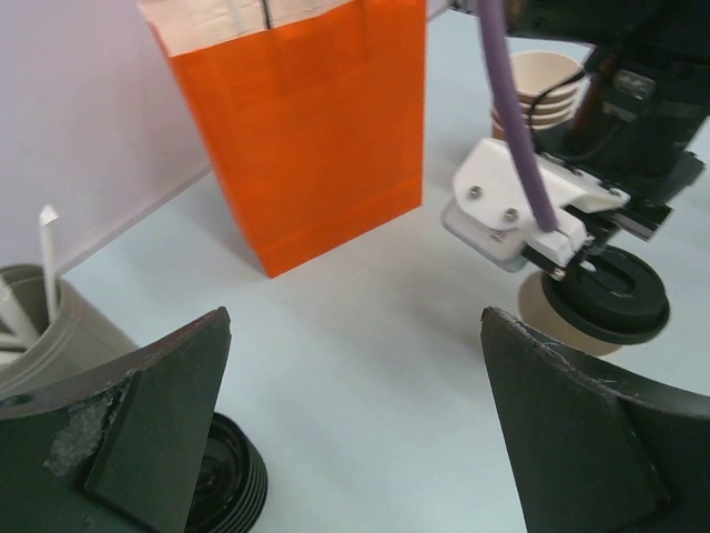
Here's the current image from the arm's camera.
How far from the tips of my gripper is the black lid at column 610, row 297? 22.8 centimeters
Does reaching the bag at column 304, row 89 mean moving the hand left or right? Left
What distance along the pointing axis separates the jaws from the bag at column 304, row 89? 24.8 centimeters
